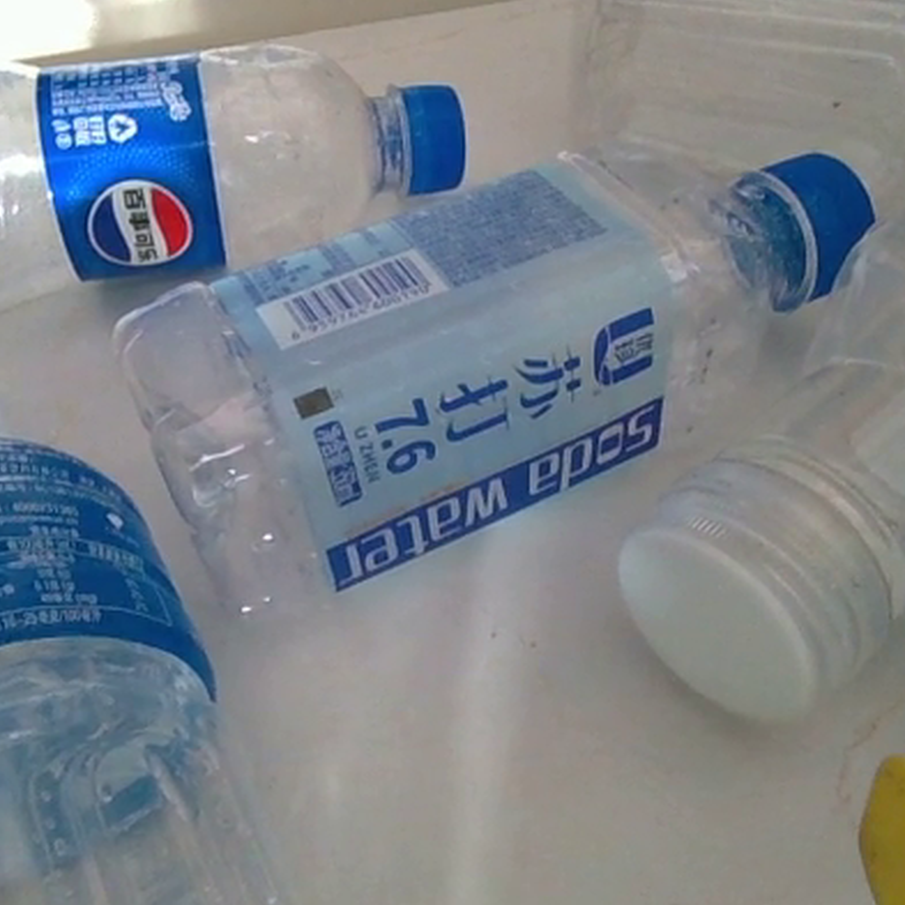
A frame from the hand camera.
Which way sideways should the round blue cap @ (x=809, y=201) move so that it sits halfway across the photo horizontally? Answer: left
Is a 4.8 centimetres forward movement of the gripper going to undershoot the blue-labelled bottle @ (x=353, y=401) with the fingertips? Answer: yep
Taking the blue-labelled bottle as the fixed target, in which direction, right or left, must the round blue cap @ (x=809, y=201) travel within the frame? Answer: left
